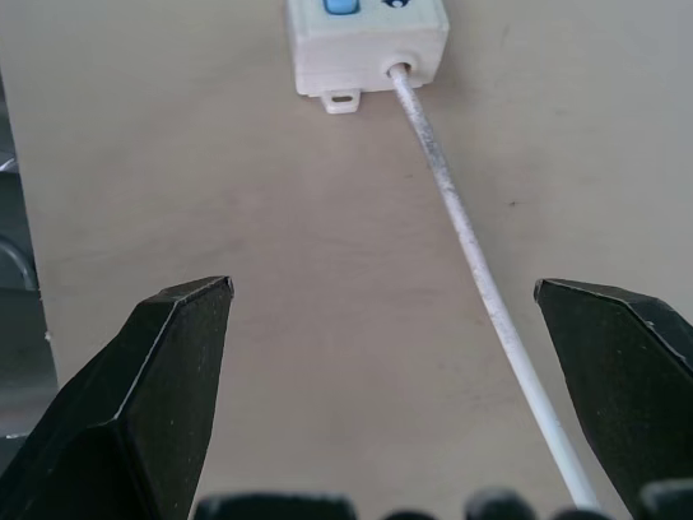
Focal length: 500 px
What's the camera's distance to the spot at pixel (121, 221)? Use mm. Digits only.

187

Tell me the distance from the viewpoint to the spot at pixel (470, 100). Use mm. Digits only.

225

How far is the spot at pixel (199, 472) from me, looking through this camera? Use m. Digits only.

0.08

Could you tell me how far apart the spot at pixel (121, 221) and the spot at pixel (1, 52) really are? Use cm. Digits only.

9

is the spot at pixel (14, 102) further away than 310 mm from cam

No.

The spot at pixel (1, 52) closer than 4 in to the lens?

No.

